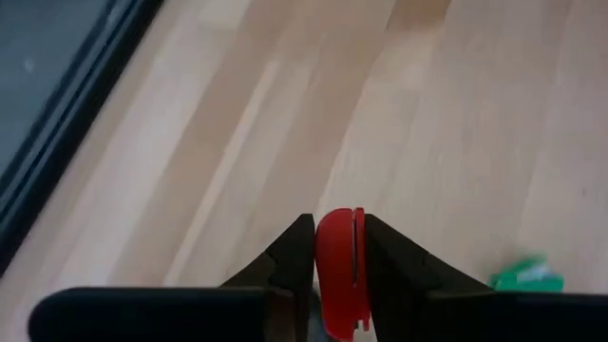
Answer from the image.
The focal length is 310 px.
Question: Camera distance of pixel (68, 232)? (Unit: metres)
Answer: 0.267

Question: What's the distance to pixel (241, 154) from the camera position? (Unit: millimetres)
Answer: 263

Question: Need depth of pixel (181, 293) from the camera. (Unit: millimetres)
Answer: 35

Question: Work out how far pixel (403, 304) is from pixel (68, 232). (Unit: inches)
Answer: 12.1

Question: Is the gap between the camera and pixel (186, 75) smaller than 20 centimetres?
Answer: no

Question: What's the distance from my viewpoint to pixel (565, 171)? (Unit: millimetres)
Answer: 219

